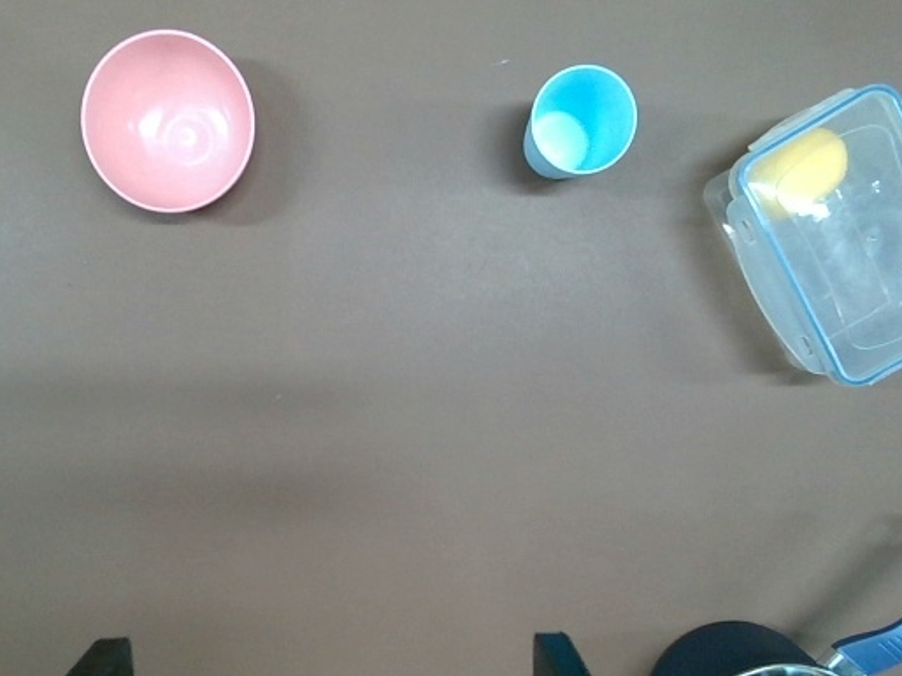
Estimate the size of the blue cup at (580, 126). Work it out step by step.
Physical span ≈ 8.7 cm
Endpoints: (580, 65), (580, 174)
Apparent span = 174 - 65 = 109 px
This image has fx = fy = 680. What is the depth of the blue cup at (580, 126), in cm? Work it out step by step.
Distance from the camera = focal length * physical span / apparent span = 680 * 8.7 / 109 = 54.3 cm
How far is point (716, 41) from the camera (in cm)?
55.3
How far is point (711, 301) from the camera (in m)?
0.58
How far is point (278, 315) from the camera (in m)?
0.59
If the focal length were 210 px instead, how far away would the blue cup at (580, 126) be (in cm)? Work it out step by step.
Distance from the camera = focal length * physical span / apparent span = 210 * 8.7 / 109 = 16.8 cm
